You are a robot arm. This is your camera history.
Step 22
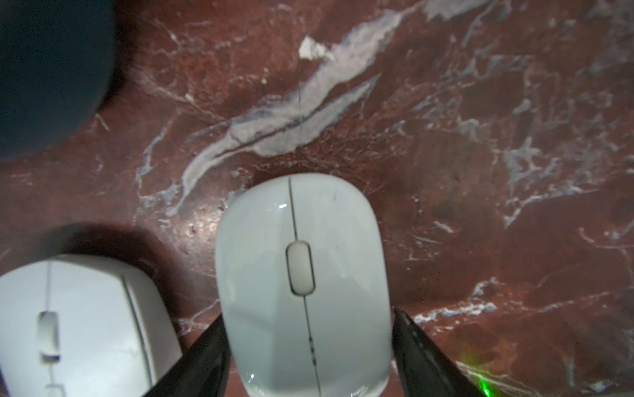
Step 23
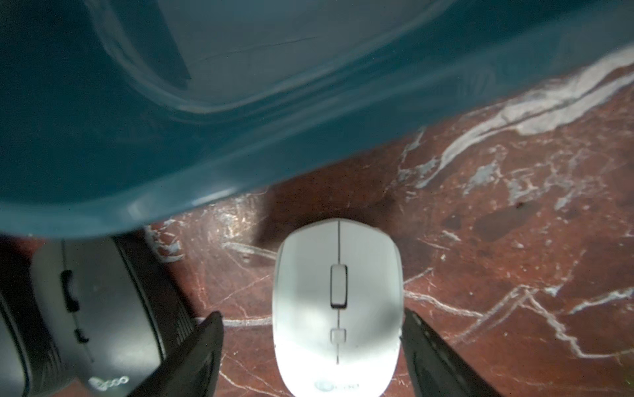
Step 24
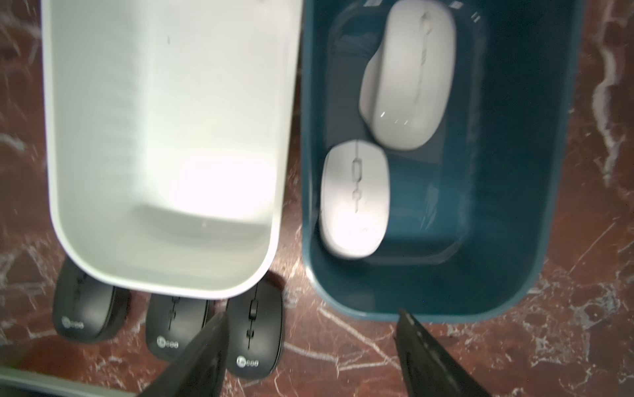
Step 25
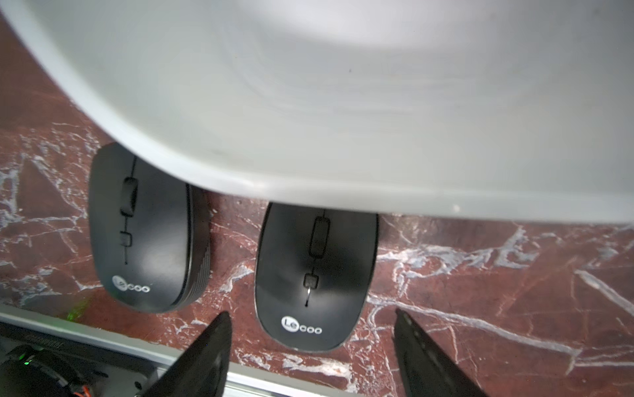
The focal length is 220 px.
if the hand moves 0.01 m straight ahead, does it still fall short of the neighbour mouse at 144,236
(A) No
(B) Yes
B
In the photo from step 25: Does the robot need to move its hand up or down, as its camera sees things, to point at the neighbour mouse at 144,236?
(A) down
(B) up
B
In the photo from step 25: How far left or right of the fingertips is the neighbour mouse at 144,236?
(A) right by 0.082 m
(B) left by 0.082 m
B
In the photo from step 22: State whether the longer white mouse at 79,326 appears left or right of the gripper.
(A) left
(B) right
A
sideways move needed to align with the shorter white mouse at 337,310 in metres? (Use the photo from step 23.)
right by 0.010 m
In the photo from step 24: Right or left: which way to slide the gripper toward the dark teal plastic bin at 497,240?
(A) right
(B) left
A
